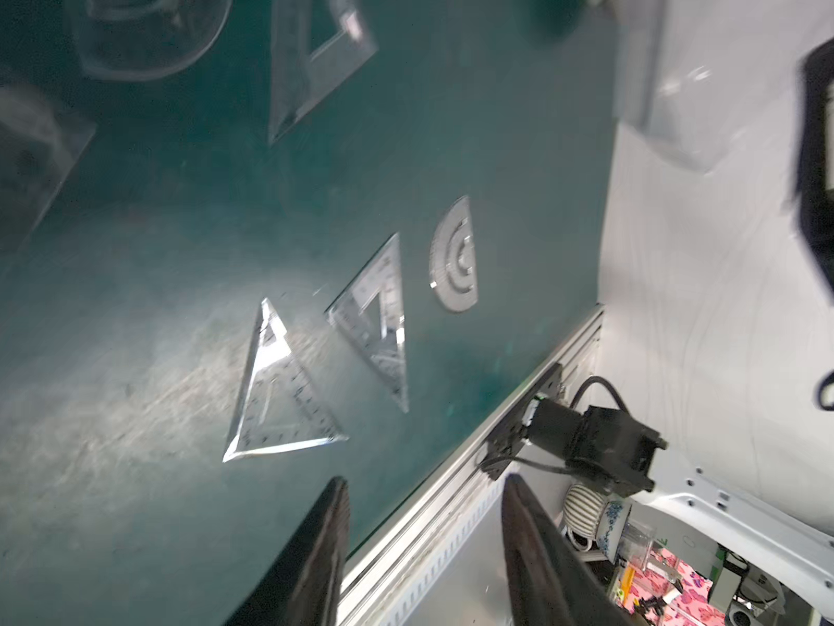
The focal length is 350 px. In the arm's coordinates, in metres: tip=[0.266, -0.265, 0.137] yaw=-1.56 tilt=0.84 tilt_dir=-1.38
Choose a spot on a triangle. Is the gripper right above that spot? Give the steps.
Triangle: at (378, 340)
Going straight down, the gripper lands at: (233, 350)
Offset right in the image ≈ 0.094 m
Offset up in the image ≈ -0.028 m, ignoring height (the point only appears above the landing spot because of the viewpoint)
Image right, in the arm's axes = (cos(yaw), sin(yaw)) = (cos(-1.56), sin(-1.56)) = (0.011, -1.000)
Image up, in the arm's axes = (-sin(yaw), cos(yaw)) = (1.000, 0.011)
Move = offset right × image right + offset up × image up = 0.094 × (0.011, -1.000) + (-0.028) × (1.000, 0.011) = (-0.027, -0.094) m
Goal = tip + move = (0.266, -0.265) + (-0.027, -0.094) = (0.239, -0.359) m
Distance to move = √((-0.027)² + (-0.094)²) = 0.098 m
Lined up (within 0.02 m)? 0.098 ≥ 0.02, so no
